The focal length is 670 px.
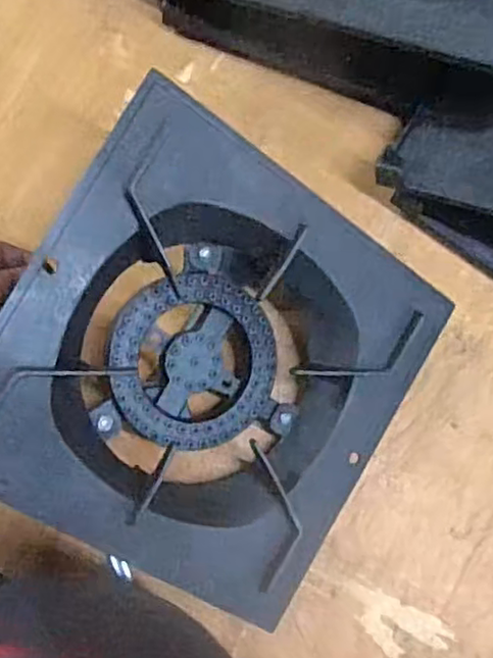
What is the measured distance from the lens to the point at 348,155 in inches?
24.42

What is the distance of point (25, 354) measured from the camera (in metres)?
0.42

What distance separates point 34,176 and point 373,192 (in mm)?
303

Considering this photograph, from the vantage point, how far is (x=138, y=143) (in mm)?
440

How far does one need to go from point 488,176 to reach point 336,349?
19.3 centimetres

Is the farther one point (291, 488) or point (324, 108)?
point (324, 108)

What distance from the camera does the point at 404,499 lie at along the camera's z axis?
56.2cm

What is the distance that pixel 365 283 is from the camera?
517 millimetres

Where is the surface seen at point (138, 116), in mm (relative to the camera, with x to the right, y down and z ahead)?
(-73, -139, 440)

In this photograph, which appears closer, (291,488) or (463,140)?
(291,488)

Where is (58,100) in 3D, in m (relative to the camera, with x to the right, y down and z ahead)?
(-0.174, -0.209, 0.610)

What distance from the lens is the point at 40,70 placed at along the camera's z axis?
61.2 cm

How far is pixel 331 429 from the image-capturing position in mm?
522

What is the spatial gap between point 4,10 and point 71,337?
36.6 centimetres

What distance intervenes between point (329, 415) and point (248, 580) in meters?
0.14

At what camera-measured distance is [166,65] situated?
628mm

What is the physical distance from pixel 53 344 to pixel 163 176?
134 millimetres

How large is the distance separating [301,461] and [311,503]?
33 mm

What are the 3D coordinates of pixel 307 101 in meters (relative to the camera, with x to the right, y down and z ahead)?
(0.053, -0.207, 0.630)

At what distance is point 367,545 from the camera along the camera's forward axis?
0.55 meters
